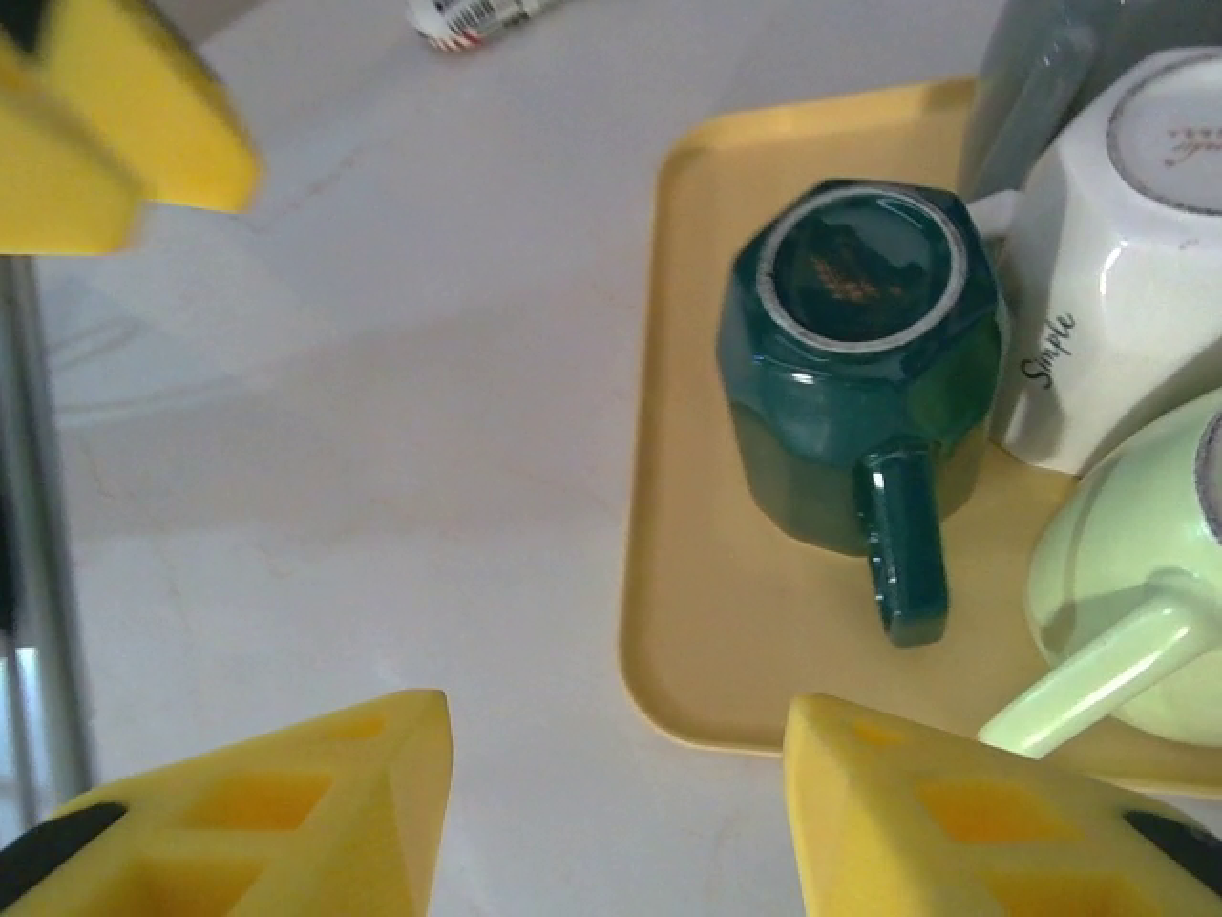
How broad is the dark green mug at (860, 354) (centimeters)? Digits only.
7.1
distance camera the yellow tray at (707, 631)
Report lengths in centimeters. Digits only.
26.7
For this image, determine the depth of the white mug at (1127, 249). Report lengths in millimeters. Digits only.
169
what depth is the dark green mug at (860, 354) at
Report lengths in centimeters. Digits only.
17.0
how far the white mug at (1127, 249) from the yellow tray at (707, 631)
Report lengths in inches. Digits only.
6.6
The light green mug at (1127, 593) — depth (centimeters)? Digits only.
16.5
